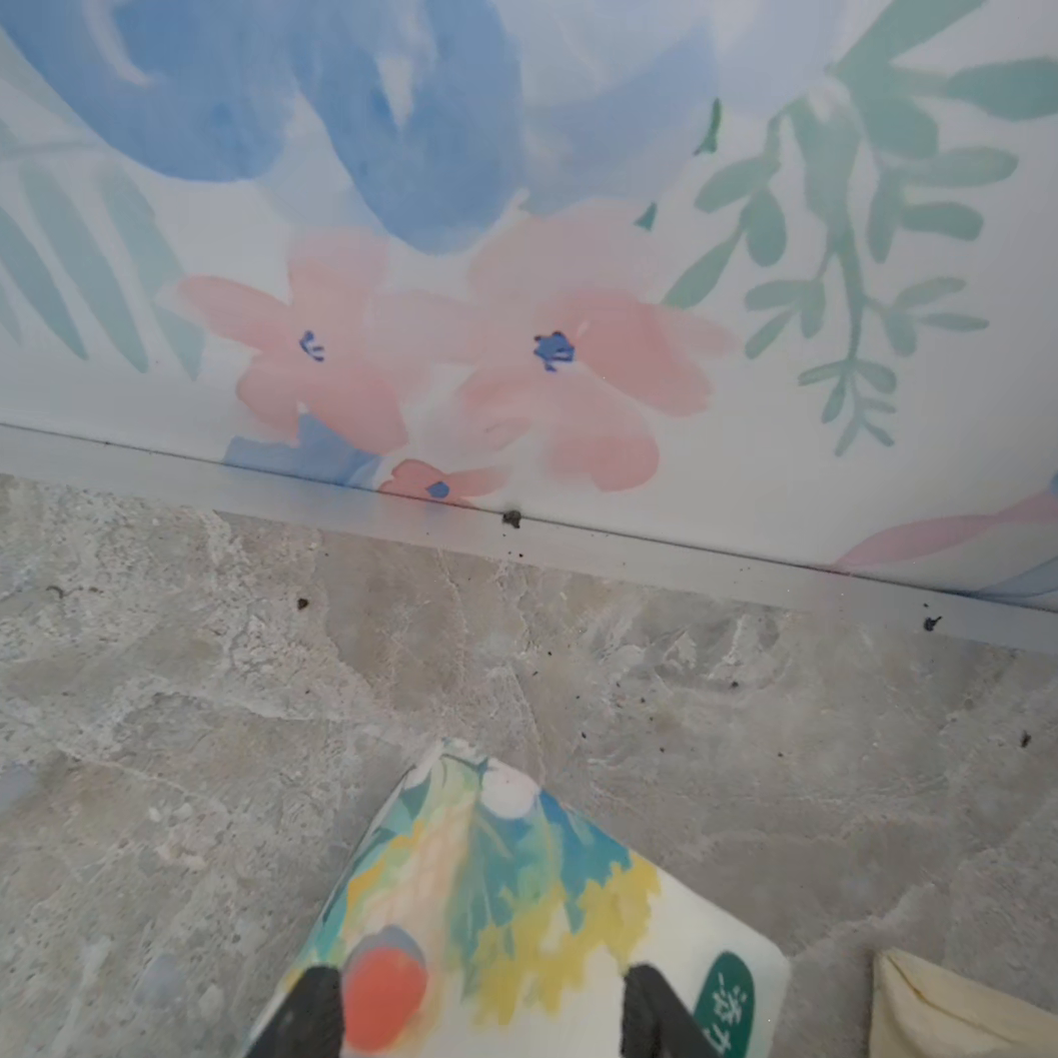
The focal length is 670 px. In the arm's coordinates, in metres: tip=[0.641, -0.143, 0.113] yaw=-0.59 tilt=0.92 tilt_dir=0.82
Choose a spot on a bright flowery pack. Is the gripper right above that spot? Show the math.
Bright flowery pack: at (505, 883)
Going straight down, the gripper lands at: (453, 983)
Offset right in the image ≈ 0.010 m
Offset up in the image ≈ 0.016 m
Image right, in the arm's axes = (cos(yaw), sin(yaw)) = (cos(-0.59), sin(-0.59)) = (0.831, -0.556)
Image up, in the arm's axes = (-sin(yaw), cos(yaw)) = (0.556, 0.831)
Move = offset right × image right + offset up × image up = 0.010 × (0.831, -0.556) + 0.016 × (0.556, 0.831) = (0.017, 0.008) m
Target = tip + move = (0.641, -0.143) + (0.017, 0.008) = (0.658, -0.135) m
Length of the move = √(0.017² + 0.008²) = 0.019 m
Lined up (within 0.02 m)? 0.019 < 0.02, so yes
